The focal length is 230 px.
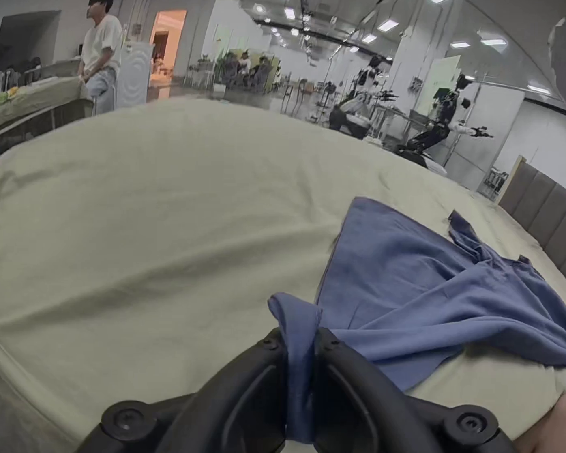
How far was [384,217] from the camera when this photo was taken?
0.33 metres

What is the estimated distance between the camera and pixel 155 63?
17.742 ft

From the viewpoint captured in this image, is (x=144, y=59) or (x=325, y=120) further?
(x=325, y=120)

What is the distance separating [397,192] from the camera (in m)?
0.49

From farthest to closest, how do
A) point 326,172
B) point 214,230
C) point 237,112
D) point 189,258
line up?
1. point 237,112
2. point 326,172
3. point 214,230
4. point 189,258

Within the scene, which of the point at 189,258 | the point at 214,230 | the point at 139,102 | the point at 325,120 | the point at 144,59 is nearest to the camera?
the point at 189,258

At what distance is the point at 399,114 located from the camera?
3.23 metres

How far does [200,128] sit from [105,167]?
0.981 feet

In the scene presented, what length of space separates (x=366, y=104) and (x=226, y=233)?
14.102 ft

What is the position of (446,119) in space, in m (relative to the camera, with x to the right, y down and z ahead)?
(1.874, -1.279, 2.042)

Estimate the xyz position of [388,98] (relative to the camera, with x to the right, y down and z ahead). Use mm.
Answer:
(1861, -2336, 3468)

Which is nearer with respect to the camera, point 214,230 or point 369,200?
point 214,230

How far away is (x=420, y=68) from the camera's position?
430.6cm

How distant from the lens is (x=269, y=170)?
391 millimetres

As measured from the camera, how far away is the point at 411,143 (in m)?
2.38

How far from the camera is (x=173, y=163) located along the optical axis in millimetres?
337

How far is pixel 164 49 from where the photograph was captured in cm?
517.9

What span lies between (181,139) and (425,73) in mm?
6637

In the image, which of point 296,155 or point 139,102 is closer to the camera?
point 296,155

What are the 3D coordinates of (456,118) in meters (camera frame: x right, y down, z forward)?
(1.909, -1.238, 1.897)

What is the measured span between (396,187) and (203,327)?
53.1 cm

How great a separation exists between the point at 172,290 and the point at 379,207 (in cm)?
32.3

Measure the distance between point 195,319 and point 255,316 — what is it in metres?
0.04
